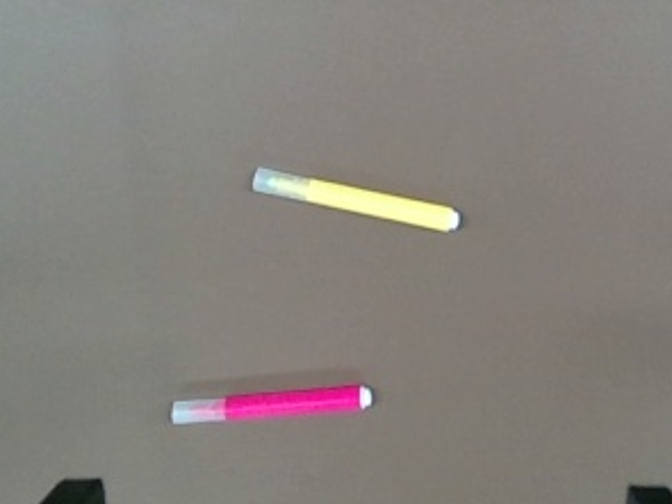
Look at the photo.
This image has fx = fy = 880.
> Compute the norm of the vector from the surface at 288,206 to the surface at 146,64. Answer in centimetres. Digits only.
13
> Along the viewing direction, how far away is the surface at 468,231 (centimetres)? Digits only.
57
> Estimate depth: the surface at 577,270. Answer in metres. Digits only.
0.57
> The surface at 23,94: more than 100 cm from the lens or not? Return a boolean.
False
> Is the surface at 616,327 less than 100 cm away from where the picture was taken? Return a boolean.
True
